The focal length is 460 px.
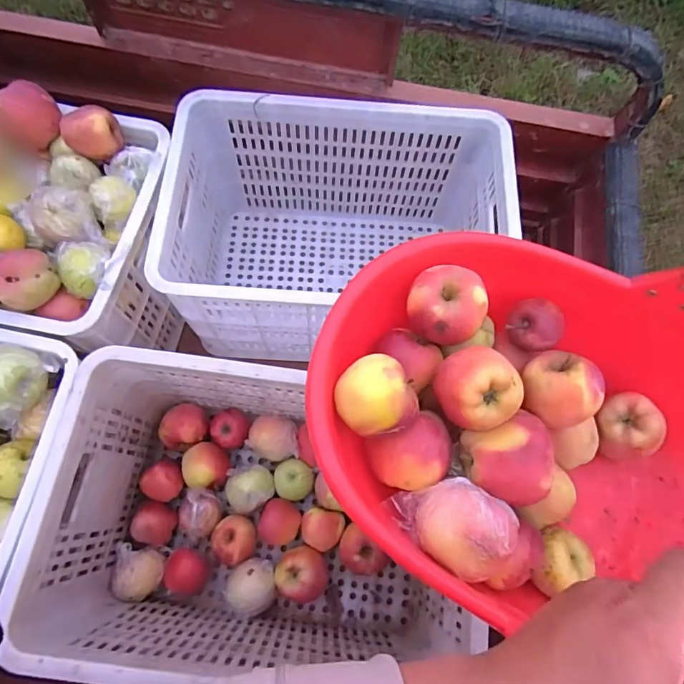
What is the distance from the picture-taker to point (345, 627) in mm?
729

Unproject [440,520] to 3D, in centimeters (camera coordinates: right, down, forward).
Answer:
(8.4, 15.3, 39.3)

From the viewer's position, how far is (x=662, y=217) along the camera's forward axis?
1.57m

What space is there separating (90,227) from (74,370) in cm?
19.9

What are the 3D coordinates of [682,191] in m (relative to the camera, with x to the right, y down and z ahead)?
(1.181, -0.523, 1.590)

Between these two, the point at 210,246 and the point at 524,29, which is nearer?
the point at 524,29

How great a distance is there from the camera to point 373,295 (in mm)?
426

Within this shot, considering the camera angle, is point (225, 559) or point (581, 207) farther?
point (581, 207)

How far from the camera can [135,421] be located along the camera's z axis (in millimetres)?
718

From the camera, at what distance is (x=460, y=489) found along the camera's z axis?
0.40 m

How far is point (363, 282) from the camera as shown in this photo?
0.41m

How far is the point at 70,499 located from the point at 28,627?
0.14 meters

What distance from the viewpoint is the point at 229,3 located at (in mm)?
665

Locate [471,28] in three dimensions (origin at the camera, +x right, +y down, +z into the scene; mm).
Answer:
(172, -414, 606)

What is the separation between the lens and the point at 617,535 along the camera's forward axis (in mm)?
521

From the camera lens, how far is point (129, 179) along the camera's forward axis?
0.64 m

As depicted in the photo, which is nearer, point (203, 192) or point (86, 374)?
point (86, 374)

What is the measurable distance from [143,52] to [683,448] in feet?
3.08

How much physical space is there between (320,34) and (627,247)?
1.803 ft

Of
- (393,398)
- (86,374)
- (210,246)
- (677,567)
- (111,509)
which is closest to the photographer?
(677,567)

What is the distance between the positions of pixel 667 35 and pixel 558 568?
7.217ft

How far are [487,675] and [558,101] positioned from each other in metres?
2.01

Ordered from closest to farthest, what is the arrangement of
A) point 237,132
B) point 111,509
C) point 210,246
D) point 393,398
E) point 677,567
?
point 677,567 → point 393,398 → point 111,509 → point 237,132 → point 210,246
